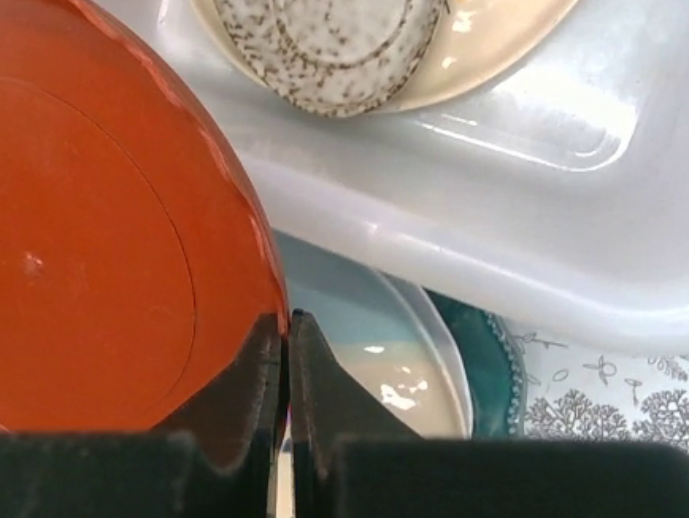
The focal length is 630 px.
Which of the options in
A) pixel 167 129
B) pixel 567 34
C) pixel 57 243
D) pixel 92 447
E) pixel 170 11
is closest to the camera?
pixel 92 447

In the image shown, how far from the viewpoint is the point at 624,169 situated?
0.877ft

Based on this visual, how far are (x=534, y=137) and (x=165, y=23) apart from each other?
0.641ft

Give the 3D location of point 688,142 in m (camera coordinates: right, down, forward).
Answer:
(0.137, -0.047, 0.260)

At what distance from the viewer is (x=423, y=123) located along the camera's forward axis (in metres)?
0.285

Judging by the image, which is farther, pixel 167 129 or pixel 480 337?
pixel 480 337

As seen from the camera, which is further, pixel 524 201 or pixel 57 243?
pixel 524 201

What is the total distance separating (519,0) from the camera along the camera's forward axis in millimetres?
263

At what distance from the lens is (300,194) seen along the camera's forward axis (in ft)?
0.597

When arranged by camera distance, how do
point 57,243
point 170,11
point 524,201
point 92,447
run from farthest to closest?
point 170,11, point 524,201, point 57,243, point 92,447

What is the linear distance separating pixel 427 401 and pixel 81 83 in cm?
17.0

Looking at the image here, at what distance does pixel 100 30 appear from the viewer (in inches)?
4.98

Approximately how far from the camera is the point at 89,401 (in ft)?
0.605

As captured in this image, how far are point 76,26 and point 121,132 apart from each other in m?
0.025

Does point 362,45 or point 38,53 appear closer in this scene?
point 38,53

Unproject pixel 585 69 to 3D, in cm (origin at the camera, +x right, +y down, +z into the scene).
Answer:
(10.0, -7.9, 26.6)

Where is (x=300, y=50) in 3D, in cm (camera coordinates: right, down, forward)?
(-2.1, -9.7, 28.7)

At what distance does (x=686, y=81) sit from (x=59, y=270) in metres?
0.245

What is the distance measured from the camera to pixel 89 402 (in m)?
0.185

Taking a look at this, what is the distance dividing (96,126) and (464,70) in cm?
17.4

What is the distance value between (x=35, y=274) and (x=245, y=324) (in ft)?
0.225

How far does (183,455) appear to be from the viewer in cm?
3.5

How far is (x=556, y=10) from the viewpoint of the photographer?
0.257 meters
